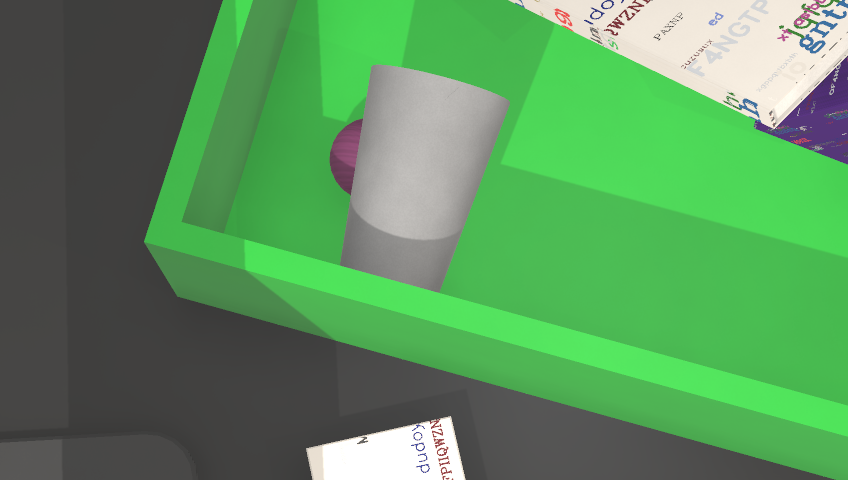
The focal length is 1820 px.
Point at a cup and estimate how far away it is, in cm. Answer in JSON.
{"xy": [417, 173], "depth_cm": 86.3}
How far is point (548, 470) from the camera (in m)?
0.926
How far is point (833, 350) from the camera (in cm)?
93.8
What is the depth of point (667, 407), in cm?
86.3
